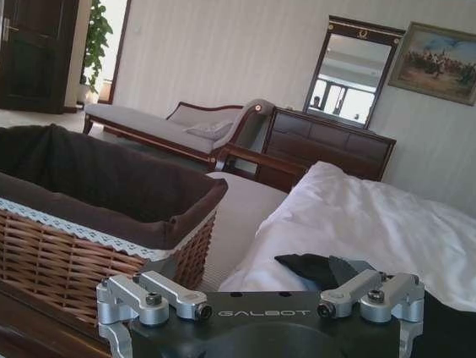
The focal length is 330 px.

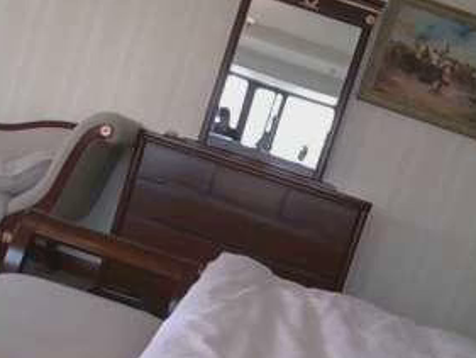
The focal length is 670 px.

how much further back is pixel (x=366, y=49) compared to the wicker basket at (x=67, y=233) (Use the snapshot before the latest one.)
Around 9.5 ft.
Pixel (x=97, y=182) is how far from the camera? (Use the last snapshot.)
Around 10.8 ft.
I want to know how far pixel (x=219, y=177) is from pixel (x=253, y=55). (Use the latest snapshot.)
Around 2.6 ft.
